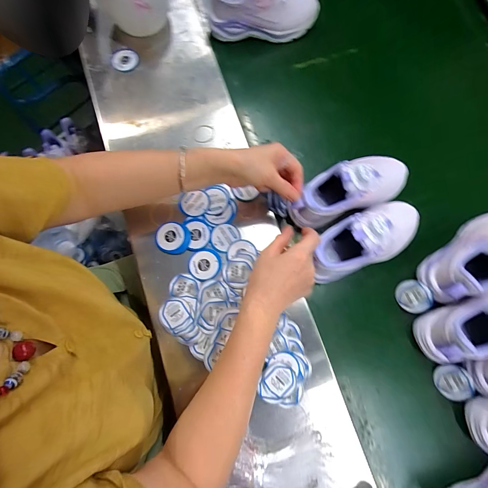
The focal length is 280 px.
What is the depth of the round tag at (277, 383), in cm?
40.9
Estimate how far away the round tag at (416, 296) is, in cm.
46.0
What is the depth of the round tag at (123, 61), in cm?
52.9
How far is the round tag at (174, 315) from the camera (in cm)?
43.0
